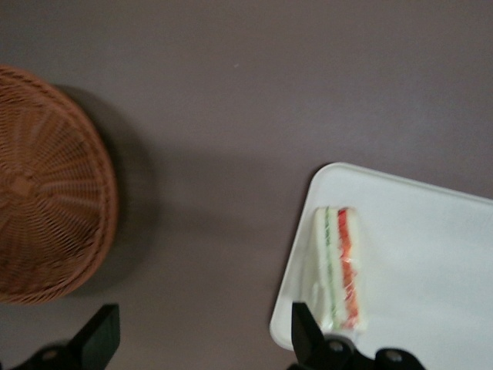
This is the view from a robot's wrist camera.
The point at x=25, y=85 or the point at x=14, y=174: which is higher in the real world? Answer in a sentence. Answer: It's the point at x=25, y=85.
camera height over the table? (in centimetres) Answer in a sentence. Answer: The camera is at 38.2 centimetres.
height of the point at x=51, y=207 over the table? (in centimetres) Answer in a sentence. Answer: It's 1.8 centimetres up.
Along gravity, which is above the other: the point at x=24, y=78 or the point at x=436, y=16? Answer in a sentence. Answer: The point at x=24, y=78 is higher.
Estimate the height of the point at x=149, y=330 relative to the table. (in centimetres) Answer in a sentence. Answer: It's 0.0 centimetres up.
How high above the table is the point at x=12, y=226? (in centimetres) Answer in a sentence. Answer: It's 1.7 centimetres up.
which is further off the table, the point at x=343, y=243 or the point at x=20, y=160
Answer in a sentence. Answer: The point at x=343, y=243 is higher.
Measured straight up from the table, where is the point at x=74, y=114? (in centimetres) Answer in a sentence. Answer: Its height is 5.3 centimetres.
